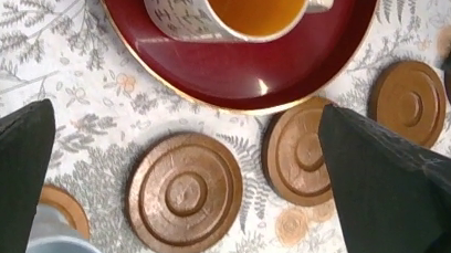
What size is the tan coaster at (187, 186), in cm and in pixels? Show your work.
Actual span ≈ 10.7 cm
Edge pixels: (157, 251), (212, 139)
Span in the image = √((212 - 157)² + (251 - 139)²) = 125 px
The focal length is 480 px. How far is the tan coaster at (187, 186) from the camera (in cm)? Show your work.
Depth = focal length · actual span / span in the image = 480 · 10.7 / 125 = 41.1 cm
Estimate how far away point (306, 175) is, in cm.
47.3
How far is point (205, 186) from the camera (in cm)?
42.9
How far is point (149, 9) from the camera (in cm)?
39.2
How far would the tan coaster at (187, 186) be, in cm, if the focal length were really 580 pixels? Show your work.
Depth = focal length · actual span / span in the image = 580 · 10.7 / 125 = 49.6 cm
